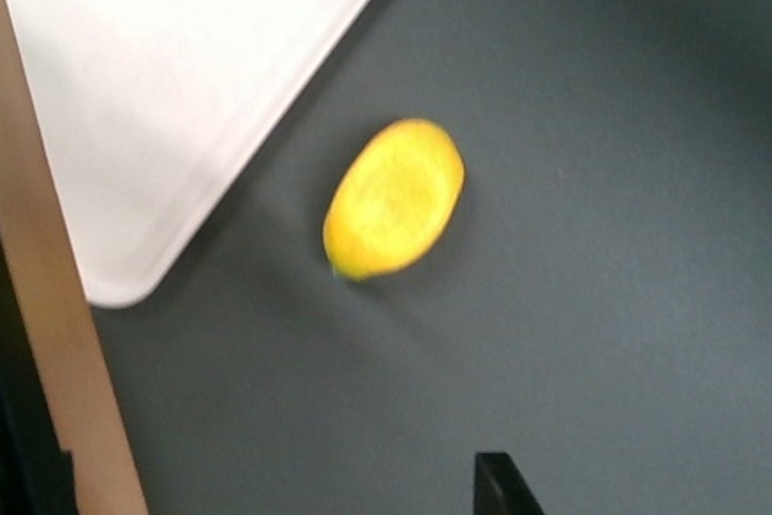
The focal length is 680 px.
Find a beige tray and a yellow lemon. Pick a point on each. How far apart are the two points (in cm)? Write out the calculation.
Beige tray: pixel (145, 0), depth ≈ 36.4 cm
Yellow lemon: pixel (393, 196), depth ≈ 32.3 cm
Offset across the image ≈ 16.7 cm
Depth offset = 36.4 - 32.3 = 4.1 cm
Distance = sqrt(offset across the image^2 + depth offset^2) = sqrt(16.7^2 + 4.1^2) = 17.2 cm
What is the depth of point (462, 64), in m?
0.350
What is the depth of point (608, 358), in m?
0.359
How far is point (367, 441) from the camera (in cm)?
38.1
